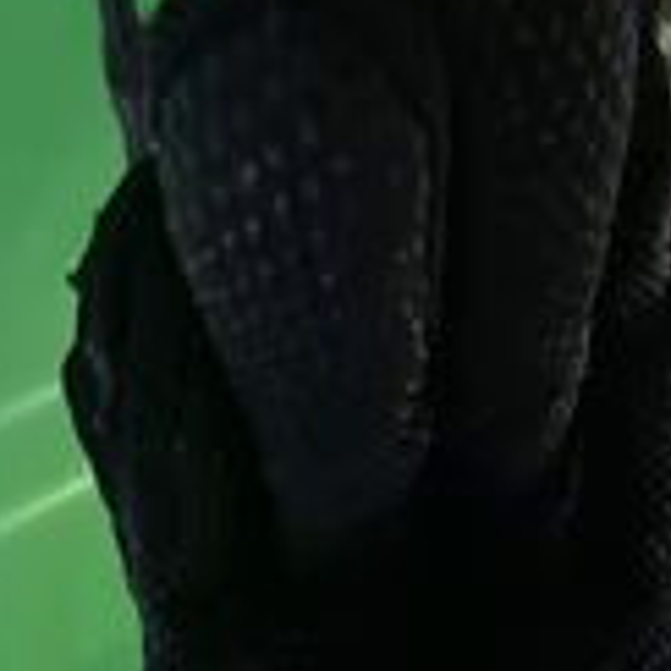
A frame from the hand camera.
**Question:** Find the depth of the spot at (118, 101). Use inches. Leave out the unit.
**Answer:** 16.6

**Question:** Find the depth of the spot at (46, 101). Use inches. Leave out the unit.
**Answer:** 46.2

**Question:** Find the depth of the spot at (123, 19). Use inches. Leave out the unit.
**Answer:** 16.3

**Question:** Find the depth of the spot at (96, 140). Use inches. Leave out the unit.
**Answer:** 47.0

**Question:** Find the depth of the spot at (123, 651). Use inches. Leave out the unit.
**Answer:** 52.8

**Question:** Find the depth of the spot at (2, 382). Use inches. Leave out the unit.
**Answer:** 48.5

